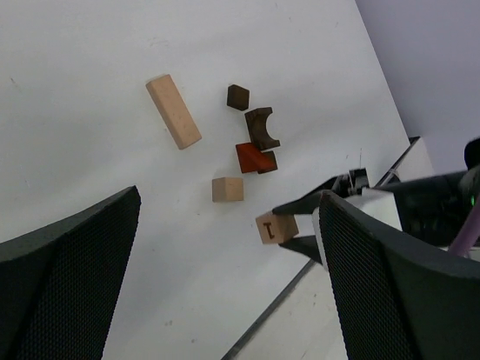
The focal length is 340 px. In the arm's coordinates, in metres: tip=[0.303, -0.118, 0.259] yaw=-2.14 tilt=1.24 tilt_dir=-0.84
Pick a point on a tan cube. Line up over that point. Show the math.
Tan cube: pixel (227, 188)
Going straight down, the gripper lands at: (82, 220)
Offset right in the picture ≈ 0.159 m
Offset up in the picture ≈ 0.047 m
Picture right, in the arm's axes = (cos(yaw), sin(yaw)) = (cos(-2.14), sin(-2.14)) = (-0.539, -0.842)
Picture up, in the arm's axes = (-sin(yaw), cos(yaw)) = (0.842, -0.539)
Move = offset right × picture right + offset up × picture up = 0.159 × (-0.539, -0.842) + 0.047 × (0.842, -0.539) = (-0.046, -0.159) m
Target = tip + move = (0.303, -0.118) + (-0.046, -0.159) = (0.257, -0.277) m
Length of the move = √((-0.046)² + (-0.159)²) = 0.166 m
Lined up already (within 0.02 m)? 0.166 ≥ 0.02, so no
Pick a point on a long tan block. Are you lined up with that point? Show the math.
Long tan block: pixel (163, 90)
Going straight down, the gripper lands at: (82, 220)
Offset right in the picture ≈ 0.069 m
Offset up in the picture ≈ 0.157 m
Picture right, in the arm's axes = (cos(yaw), sin(yaw)) = (cos(-2.14), sin(-2.14)) = (-0.539, -0.842)
Picture up, in the arm's axes = (-sin(yaw), cos(yaw)) = (0.842, -0.539)
Move = offset right × picture right + offset up × picture up = 0.069 × (-0.539, -0.842) + 0.157 × (0.842, -0.539) = (0.095, -0.143) m
Target = tip + move = (0.303, -0.118) + (0.095, -0.143) = (0.398, -0.261) m
Length of the move = √(0.095² + (-0.143)²) = 0.172 m
Lined up (within 0.02 m)? 0.172 ≥ 0.02, so no
